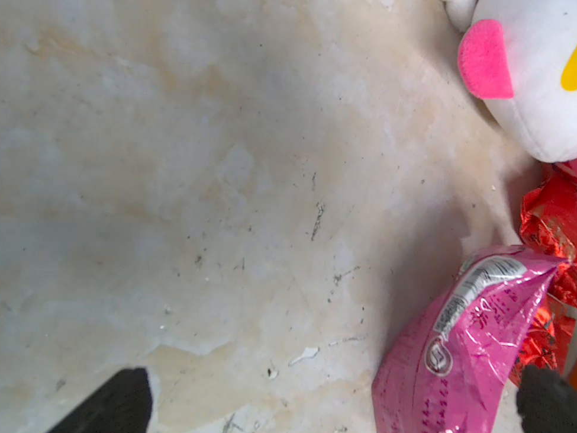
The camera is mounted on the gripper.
jaw alignment to the plush doll at (560, 61) ... 10.4 cm to the right and 4.3 cm up
distance from camera to the plush doll at (560, 61) ... 19.0 cm
the pink tea bag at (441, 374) horizontal offset from tool tip ... 4.0 cm to the right
forward reach from the fingertips to the pink tea bag ... 4.5 cm
